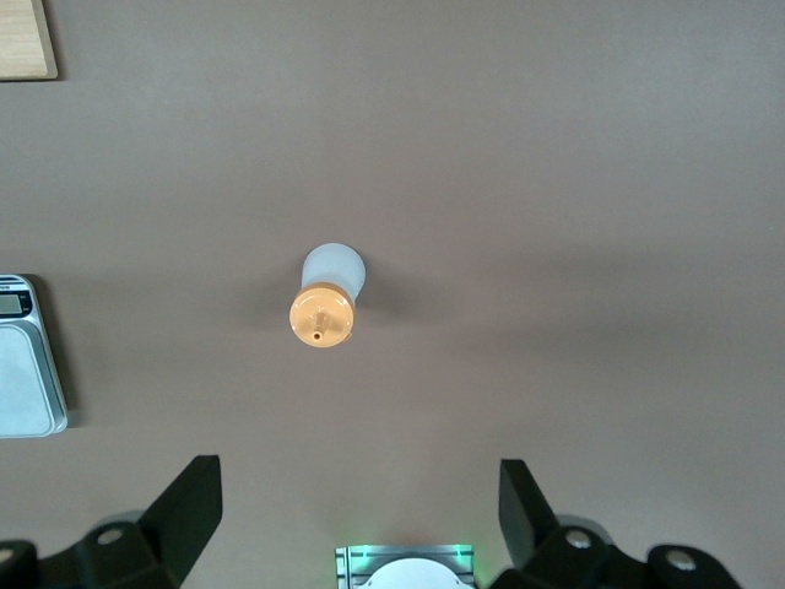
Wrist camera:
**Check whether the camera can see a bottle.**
yep

